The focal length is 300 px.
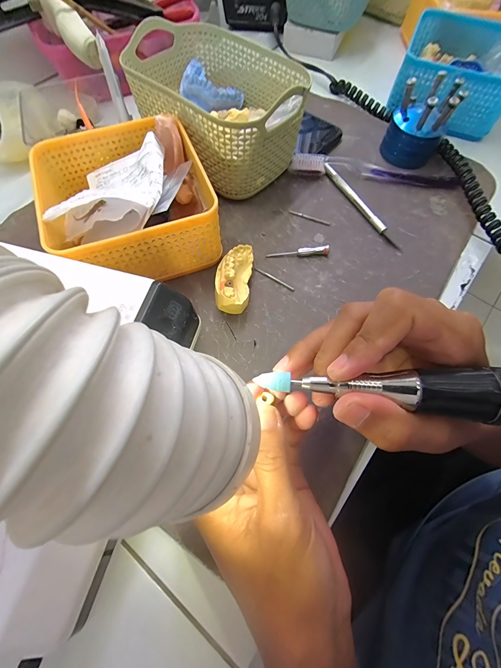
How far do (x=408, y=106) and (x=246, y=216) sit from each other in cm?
21.9

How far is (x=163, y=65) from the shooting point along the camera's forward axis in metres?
0.312

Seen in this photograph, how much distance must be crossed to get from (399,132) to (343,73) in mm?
219

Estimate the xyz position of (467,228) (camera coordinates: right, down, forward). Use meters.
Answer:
(0.226, -0.110, 0.309)

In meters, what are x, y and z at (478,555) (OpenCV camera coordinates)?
(0.199, 0.193, 0.258)

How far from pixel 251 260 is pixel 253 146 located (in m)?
0.095

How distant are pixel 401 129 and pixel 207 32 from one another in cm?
22.5

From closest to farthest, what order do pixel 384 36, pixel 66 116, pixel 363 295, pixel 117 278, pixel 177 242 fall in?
pixel 117 278 → pixel 177 242 → pixel 363 295 → pixel 66 116 → pixel 384 36

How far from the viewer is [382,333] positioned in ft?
0.434

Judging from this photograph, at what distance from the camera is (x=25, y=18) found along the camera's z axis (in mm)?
333

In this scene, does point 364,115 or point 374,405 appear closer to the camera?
point 374,405

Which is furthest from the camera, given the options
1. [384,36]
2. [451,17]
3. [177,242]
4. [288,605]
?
[384,36]

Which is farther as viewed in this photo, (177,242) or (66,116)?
(66,116)

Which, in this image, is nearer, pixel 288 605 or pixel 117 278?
pixel 288 605

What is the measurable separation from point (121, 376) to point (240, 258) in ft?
0.695

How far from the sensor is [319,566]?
0.133m

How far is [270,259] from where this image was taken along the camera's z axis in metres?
0.284

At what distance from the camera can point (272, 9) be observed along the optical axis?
0.439m

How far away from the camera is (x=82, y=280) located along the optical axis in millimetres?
192

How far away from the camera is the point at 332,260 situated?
0.286 meters

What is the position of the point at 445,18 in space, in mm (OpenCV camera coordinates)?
(249, -401, 378)

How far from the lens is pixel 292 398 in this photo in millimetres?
163

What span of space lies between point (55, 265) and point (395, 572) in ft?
1.551
